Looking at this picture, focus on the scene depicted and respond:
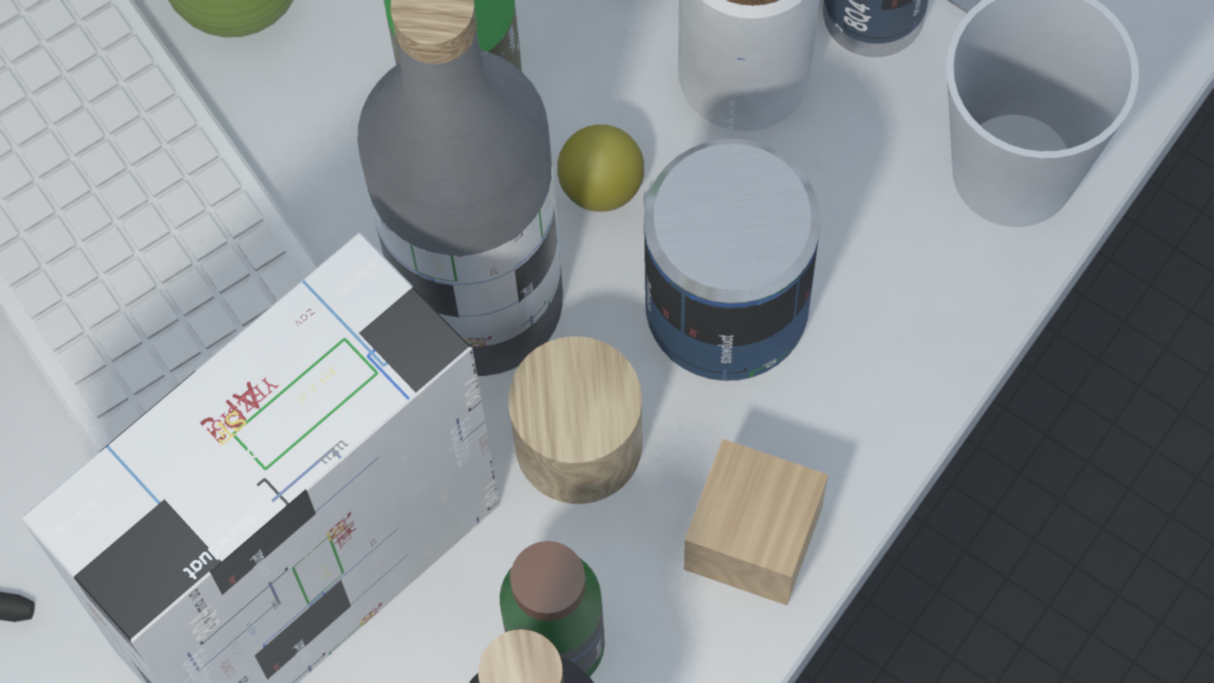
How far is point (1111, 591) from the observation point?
227.9 cm

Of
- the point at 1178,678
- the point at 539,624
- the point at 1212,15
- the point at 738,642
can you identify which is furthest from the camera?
the point at 1178,678

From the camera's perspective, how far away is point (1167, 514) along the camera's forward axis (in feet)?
7.540

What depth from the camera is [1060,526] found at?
229.6 cm

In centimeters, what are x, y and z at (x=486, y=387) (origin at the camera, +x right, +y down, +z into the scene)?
(-5.4, 2.1, 136.3)

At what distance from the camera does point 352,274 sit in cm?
115.7

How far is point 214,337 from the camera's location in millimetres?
1355

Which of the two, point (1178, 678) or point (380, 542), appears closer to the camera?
point (380, 542)

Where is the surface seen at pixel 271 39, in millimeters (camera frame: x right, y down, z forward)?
(-157, -142, 1423)

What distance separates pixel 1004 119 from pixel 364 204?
0.297 meters

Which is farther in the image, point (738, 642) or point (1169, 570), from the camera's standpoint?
point (1169, 570)

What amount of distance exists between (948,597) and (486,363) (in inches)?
39.27

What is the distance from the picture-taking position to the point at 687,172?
127.7 centimetres

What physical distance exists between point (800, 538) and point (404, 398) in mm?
225

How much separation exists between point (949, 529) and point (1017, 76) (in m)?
0.968

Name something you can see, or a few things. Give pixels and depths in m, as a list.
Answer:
- cup (1034, 102): 1.386 m
- block (754, 522): 1.290 m

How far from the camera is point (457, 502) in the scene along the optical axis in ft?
4.231

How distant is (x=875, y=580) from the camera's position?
2.285 meters
